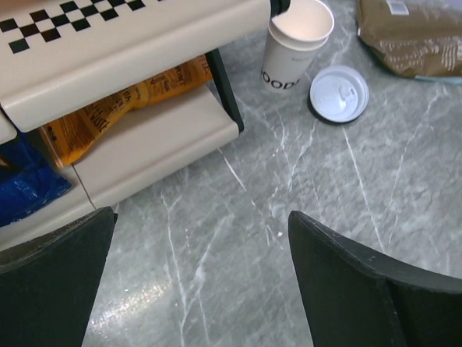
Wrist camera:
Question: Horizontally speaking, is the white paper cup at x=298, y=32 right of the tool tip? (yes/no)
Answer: Yes

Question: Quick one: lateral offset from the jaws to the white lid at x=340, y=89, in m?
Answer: Right 0.210m

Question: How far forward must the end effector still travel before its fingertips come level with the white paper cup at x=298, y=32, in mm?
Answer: 335mm

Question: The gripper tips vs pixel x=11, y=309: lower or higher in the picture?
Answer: Higher

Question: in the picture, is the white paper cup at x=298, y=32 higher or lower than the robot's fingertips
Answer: Higher

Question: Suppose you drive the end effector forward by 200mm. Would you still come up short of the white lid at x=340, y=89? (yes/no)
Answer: Yes

